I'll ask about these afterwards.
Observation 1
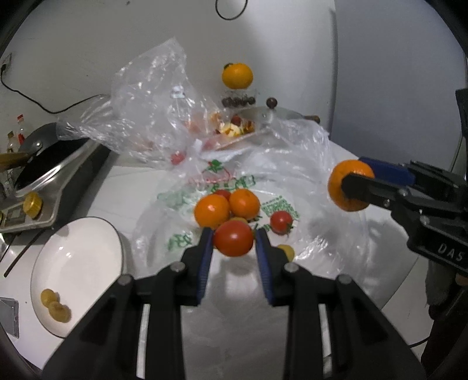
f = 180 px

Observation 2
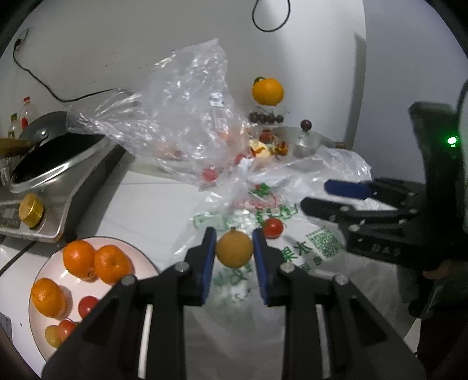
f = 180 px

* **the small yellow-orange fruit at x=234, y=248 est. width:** 2.6 centimetres
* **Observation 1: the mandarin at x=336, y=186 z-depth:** 12.6 centimetres
